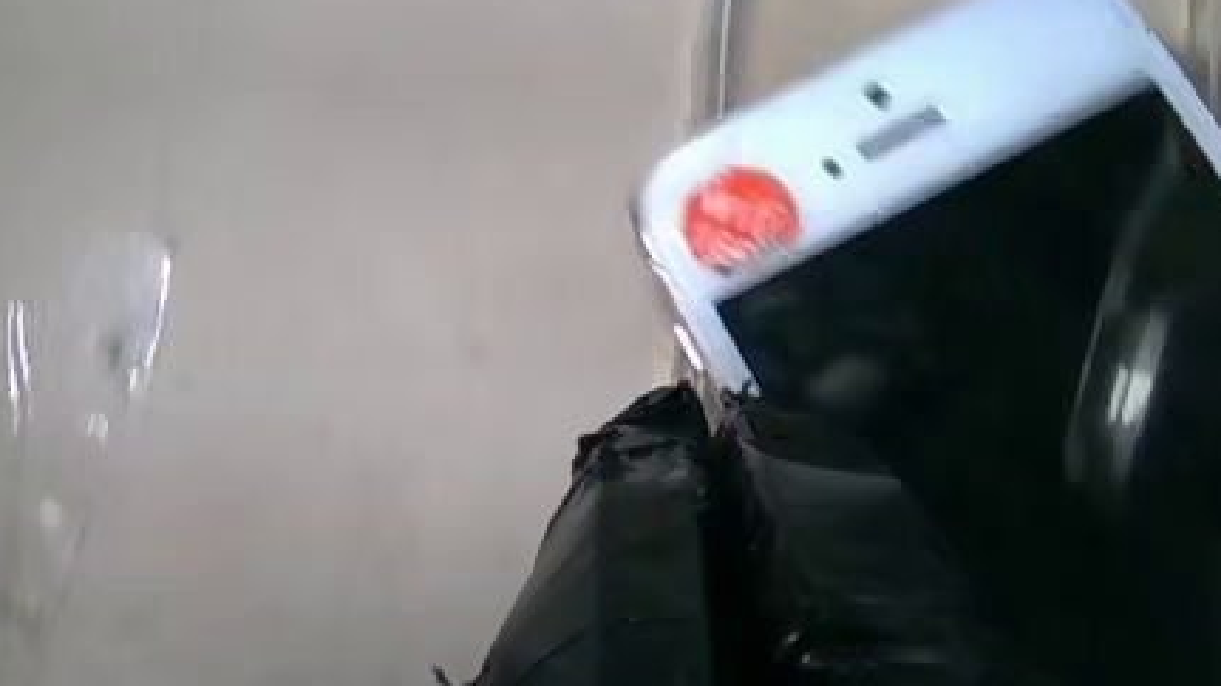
From this photo, how wide is the red sticker at (732,214), in mm?
=> The span of the red sticker at (732,214) from edge to edge is 11mm.
